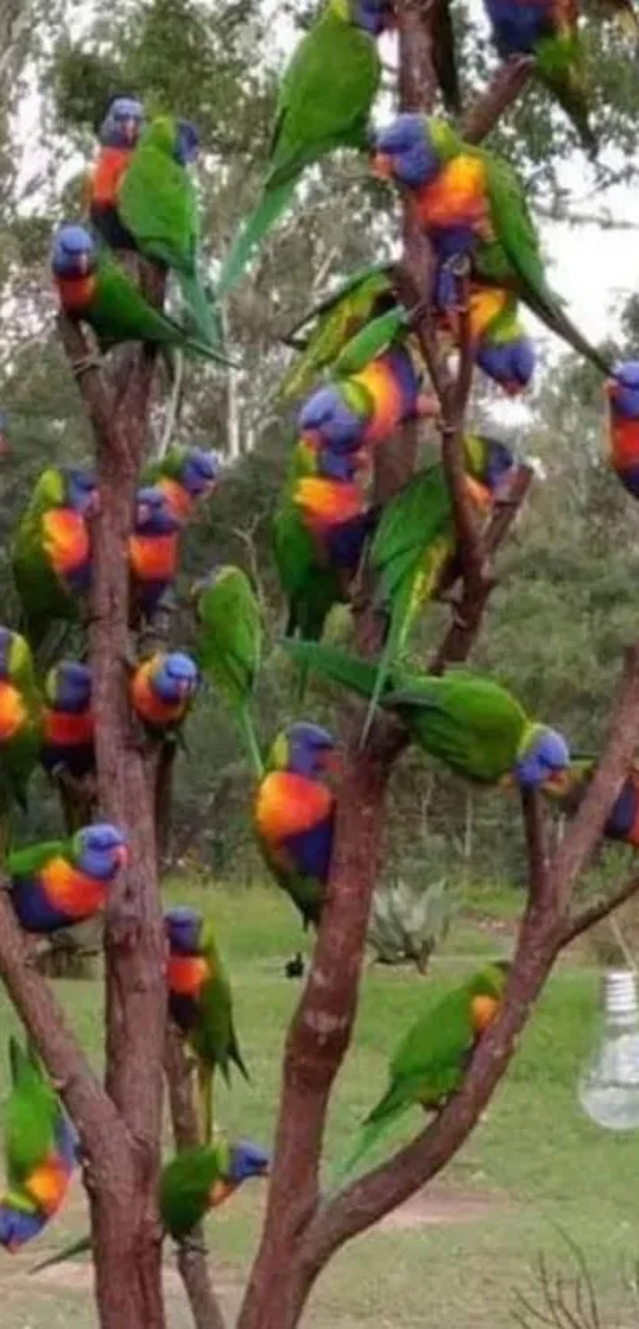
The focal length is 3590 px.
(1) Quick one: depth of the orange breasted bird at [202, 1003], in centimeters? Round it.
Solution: About 320 centimeters.
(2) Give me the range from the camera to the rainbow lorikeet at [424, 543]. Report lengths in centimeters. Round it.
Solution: About 294 centimeters.
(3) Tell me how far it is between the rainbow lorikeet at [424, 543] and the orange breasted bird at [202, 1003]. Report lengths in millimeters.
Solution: About 515 millimeters.
